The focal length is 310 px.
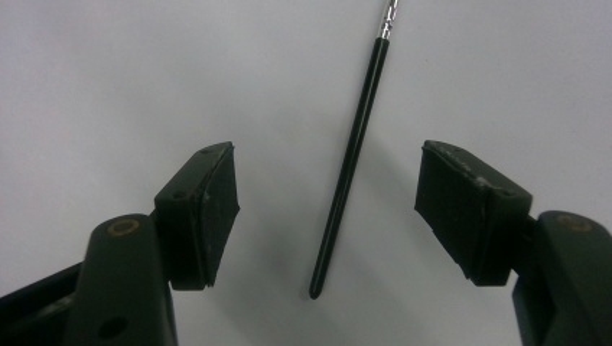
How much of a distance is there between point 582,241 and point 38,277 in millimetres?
215

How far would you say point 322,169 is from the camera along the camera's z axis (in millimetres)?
138

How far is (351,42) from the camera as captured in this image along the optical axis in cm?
13.1

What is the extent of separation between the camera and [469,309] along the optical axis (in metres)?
0.14

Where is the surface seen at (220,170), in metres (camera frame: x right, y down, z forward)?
(-0.024, -0.001, 0.090)

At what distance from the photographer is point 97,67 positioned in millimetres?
141

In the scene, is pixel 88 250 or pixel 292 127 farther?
pixel 292 127

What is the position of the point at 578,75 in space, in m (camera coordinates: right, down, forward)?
(0.109, -0.039, 0.125)

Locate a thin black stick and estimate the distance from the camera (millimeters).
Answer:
(354, 154), 133 millimeters

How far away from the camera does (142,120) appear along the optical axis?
14.2cm

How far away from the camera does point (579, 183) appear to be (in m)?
0.13

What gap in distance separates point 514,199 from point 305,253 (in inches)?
3.62

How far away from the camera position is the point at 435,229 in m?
0.10

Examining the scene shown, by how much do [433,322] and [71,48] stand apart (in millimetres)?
206

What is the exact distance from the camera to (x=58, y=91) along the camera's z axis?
14.4 cm
